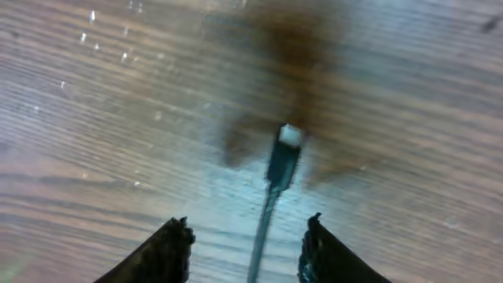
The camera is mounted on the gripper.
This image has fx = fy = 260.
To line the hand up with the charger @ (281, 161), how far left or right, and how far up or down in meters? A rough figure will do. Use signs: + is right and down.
[0.01, -0.02]
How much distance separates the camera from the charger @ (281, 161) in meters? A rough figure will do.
0.11
